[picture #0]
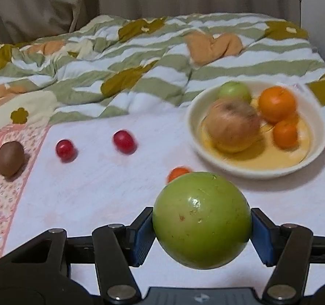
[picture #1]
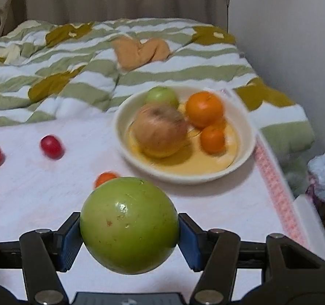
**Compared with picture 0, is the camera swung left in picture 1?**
no

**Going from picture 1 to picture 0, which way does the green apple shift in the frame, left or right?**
right

